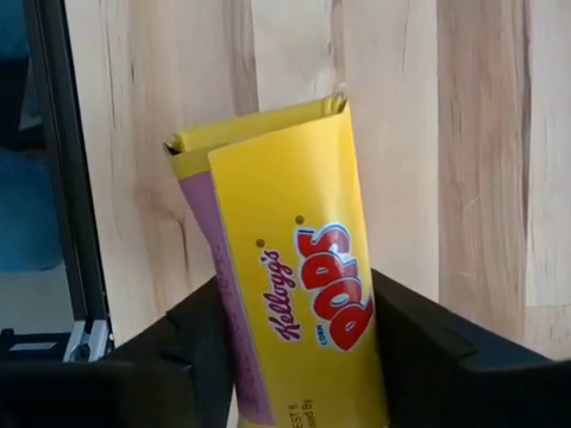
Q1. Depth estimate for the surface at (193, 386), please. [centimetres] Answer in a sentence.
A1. It's about 5.9cm away.

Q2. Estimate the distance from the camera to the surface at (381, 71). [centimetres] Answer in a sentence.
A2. Its depth is about 19.2cm.

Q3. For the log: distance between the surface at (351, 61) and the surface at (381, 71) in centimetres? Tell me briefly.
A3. Around 1.6cm.

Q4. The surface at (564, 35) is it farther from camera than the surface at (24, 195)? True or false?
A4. False.

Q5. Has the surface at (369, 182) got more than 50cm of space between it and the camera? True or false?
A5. False.

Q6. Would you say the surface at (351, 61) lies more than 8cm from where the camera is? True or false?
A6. True.

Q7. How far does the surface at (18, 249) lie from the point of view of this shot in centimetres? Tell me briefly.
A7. Roughly 45.2cm.

